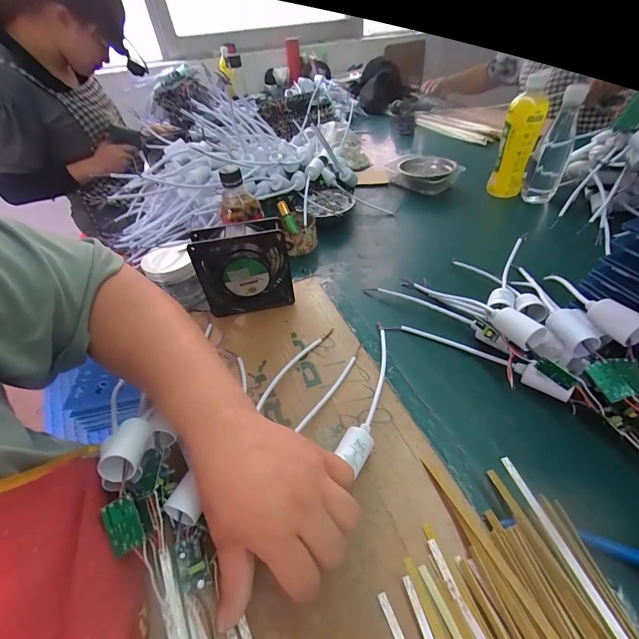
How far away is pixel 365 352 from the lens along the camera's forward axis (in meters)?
0.397

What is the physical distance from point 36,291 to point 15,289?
0.014 metres

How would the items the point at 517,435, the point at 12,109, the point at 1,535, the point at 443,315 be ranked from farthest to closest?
the point at 12,109, the point at 443,315, the point at 517,435, the point at 1,535

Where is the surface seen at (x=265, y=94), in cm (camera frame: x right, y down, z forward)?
(-24.8, -104.1, 148.0)

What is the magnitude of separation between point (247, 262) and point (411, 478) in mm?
303

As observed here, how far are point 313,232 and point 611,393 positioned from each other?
43.7cm

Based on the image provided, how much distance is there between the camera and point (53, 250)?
0.272 metres

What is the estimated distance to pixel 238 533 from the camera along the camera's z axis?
0.687 ft

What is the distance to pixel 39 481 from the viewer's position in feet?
0.697

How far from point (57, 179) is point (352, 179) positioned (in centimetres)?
83.3

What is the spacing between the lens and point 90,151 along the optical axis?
35.70 inches

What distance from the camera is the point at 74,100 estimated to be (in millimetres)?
867

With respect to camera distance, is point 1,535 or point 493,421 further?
point 493,421

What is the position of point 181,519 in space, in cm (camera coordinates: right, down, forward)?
(-11.2, 16.3, 26.0)

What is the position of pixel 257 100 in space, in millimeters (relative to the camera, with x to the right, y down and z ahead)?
(-274, -970, 1418)

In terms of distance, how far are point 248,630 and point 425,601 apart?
0.126m

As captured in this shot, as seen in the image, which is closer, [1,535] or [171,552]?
[1,535]

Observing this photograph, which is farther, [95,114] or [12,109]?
[95,114]

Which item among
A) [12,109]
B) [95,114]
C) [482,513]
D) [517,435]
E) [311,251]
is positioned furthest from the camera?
[95,114]

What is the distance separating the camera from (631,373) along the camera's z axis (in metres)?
0.293

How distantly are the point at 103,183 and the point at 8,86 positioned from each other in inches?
10.27

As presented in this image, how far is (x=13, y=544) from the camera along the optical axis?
18.5 cm

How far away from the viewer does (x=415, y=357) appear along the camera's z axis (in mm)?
390
